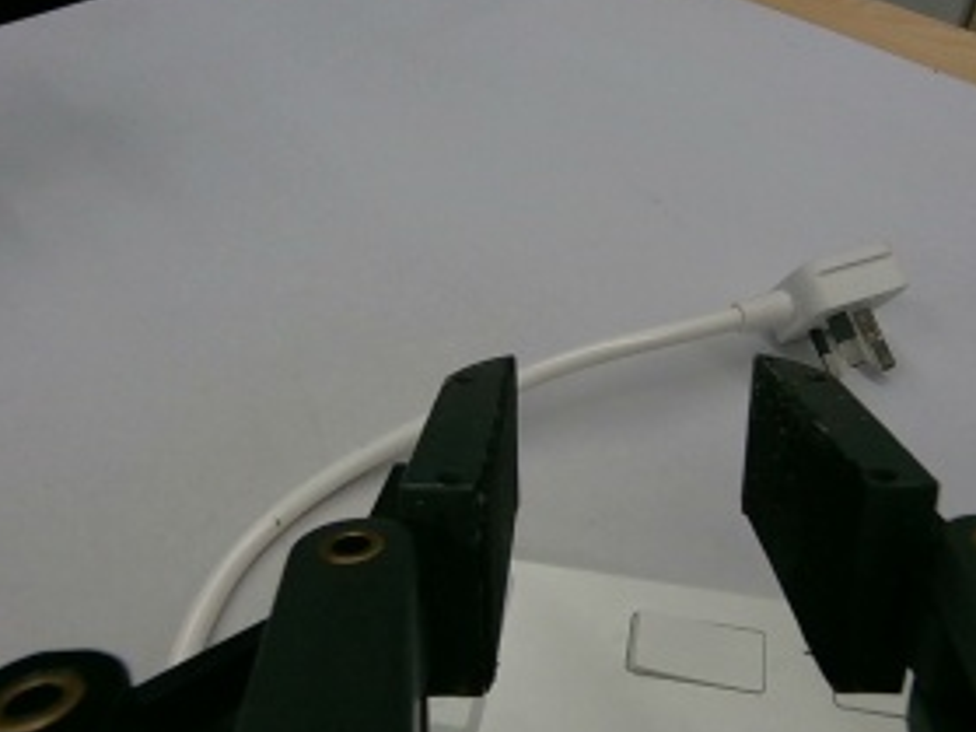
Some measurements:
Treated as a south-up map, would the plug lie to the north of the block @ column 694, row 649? No.
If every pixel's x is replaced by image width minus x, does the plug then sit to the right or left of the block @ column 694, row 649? Left.
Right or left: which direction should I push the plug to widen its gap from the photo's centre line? Right.
